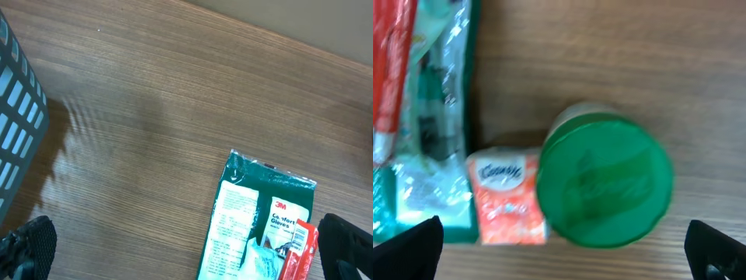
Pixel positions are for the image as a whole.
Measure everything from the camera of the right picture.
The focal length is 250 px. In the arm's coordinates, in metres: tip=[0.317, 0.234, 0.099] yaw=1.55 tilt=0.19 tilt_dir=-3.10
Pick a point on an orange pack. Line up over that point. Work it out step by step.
Orange pack: at (506, 197)
Where the gripper would land: (564, 201)
Error right in the picture ≈ -0.042 m
Error up in the picture ≈ -0.027 m
Picture right, in the arm's axes = (cos(yaw), sin(yaw)) = (cos(1.55), sin(1.55)) = (0.021, 1.000)
Picture up, in the arm's axes = (-sin(yaw), cos(yaw)) = (-1.000, 0.021)
Move = error right · picture right + error up · picture up = -0.042 · (0.021, 1.000) + (-0.027) · (-1.000, 0.021) = (0.026, -0.043) m
New position = tip + move = (0.317, 0.234) + (0.026, -0.043) = (0.343, 0.191) m
Distance to move = √(0.026² + (-0.043)²) = 0.050 m
Lined up already (within 0.02 m)? 0.050 ≥ 0.02, so no
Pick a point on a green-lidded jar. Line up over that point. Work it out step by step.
Green-lidded jar: at (604, 179)
Where the gripper would land: (564, 201)
Error right in the picture ≈ 0.019 m
Error up in the picture ≈ 0.011 m
Picture right, in the arm's axes = (cos(yaw), sin(yaw)) = (cos(1.55), sin(1.55)) = (0.021, 1.000)
Picture up, in the arm's axes = (-sin(yaw), cos(yaw)) = (-1.000, 0.021)
Move = error right · picture right + error up · picture up = 0.019 · (0.021, 1.000) + 0.011 · (-1.000, 0.021) = (-0.011, 0.019) m
New position = tip + move = (0.317, 0.234) + (-0.011, 0.019) = (0.306, 0.253) m
Distance to move = √((-0.011)² + 0.019²) = 0.022 m
Lined up already (within 0.02 m)? 0.022 ≥ 0.02, so no
